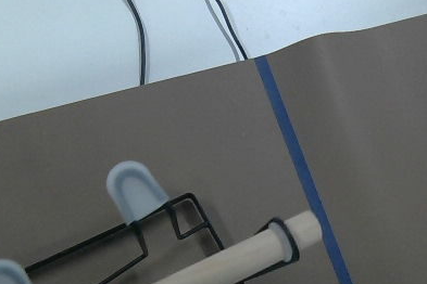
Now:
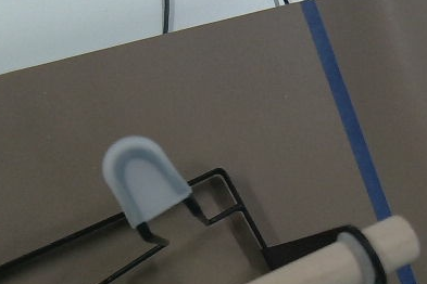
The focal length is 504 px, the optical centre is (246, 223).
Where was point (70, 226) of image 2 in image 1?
[64, 243]
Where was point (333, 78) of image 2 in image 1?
[281, 120]
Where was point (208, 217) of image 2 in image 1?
[181, 232]
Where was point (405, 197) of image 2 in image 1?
[343, 215]
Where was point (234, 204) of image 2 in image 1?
[201, 222]
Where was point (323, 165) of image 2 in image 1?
[275, 190]
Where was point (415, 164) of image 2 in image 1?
[351, 188]
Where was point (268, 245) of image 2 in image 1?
hidden
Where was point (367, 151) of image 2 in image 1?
[311, 178]
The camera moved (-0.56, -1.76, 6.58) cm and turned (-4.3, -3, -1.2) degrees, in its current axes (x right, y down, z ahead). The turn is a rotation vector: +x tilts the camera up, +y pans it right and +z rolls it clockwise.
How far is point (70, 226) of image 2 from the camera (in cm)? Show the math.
Match in image 1: (64, 243)
Lens distortion: small
With the camera's turn undone = (64, 243) rotated by (4.3, 3, 1.2) degrees = (93, 202)
Disparity in y = 202 - 226 = -24 px
Pixels from centre = 202 - 223 = -21 px
Depth = (focal length · move down - pixels from centre · move ahead) / disparity = (504 · (-1.76) - (-21) · 6.58) / (-24) = (-887.04 - (-138.18)) / (-24) = -748.86 / (-24) = 31.2 cm
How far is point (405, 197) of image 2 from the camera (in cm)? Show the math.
Match in image 1: (343, 215)
Lens distortion: small
With the camera's turn undone = (343, 215) rotated by (4.3, 3, 1.2) degrees = (372, 179)
Disparity in x = 372 - 405 = -33 px
Pixels from centre = 372 - 246 = 126 px
Depth = (focal length · move right - pixels from centre · move ahead) / disparity = (504 · (-0.56) - 126 · 6.58) / (-33) = (-282.24 - 829.08) / (-33) = -1111.32 / (-33) = 33.7 cm
